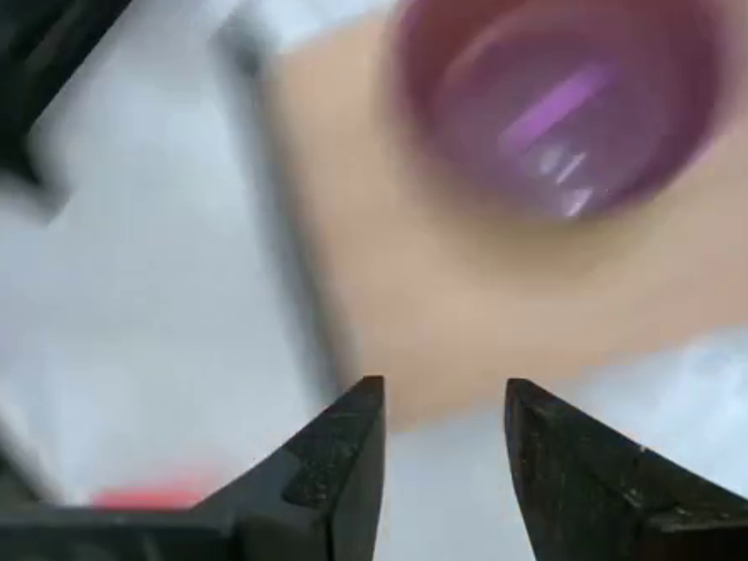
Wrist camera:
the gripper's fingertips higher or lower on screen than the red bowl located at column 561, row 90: Lower.
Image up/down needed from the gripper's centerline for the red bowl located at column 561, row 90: Up.
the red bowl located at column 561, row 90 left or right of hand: Right.
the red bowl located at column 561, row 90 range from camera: 0.22 m.
